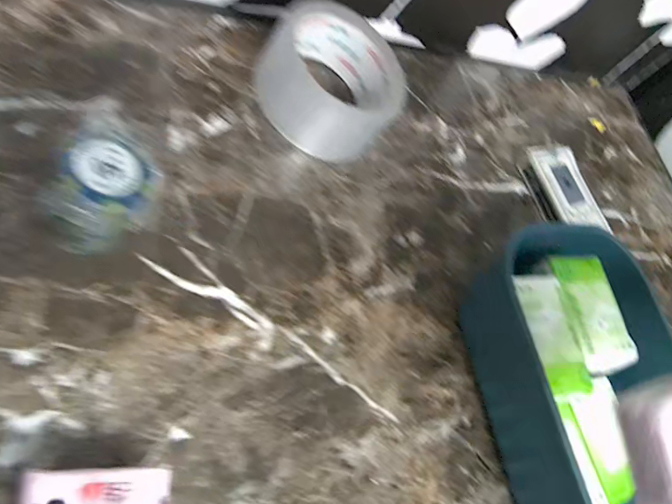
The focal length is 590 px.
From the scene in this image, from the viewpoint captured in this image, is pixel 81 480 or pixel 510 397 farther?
pixel 510 397

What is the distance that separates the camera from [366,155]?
442mm

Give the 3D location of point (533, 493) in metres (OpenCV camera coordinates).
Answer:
(0.120, 0.134, 0.363)

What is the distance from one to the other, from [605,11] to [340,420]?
1.698 ft

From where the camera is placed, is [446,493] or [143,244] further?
[446,493]

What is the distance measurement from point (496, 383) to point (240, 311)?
0.169 m

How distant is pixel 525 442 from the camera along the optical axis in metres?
0.364

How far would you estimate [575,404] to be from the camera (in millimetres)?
359

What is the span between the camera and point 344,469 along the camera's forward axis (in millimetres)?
334

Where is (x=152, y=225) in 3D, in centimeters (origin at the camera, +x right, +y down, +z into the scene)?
(-9.8, -1.5, 33.3)

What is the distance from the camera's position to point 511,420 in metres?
0.374

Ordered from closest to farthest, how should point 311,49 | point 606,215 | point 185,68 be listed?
point 185,68
point 311,49
point 606,215

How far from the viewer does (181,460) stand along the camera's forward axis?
0.294 m

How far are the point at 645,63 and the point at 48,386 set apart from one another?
0.768m

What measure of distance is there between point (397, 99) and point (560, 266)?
0.158m

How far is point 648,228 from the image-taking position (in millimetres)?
627

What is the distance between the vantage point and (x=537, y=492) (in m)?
0.358

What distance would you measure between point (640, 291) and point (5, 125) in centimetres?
44.7

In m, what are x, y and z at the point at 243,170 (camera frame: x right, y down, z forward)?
(-0.057, -0.050, 0.379)

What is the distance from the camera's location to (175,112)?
1.214 feet

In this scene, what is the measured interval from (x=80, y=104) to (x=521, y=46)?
47.3 cm

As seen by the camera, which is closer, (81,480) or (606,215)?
(81,480)

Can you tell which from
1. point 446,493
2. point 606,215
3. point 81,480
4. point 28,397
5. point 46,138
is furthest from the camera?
point 606,215
